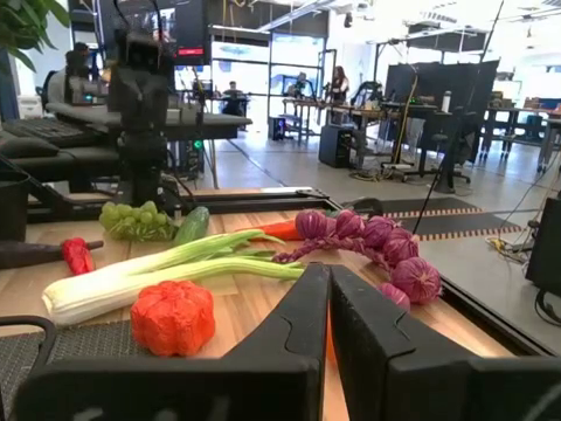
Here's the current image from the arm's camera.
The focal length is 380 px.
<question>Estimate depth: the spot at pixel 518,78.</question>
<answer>Approximately 5.00 metres.</answer>
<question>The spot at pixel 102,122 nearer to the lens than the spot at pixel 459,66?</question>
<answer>Yep.</answer>
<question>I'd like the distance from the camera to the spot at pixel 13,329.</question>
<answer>Approximately 0.39 metres.</answer>
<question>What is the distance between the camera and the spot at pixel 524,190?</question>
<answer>Approximately 4.63 metres.</answer>
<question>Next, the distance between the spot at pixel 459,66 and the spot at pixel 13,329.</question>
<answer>Approximately 4.76 metres.</answer>
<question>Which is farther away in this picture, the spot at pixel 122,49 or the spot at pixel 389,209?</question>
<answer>The spot at pixel 389,209.</answer>
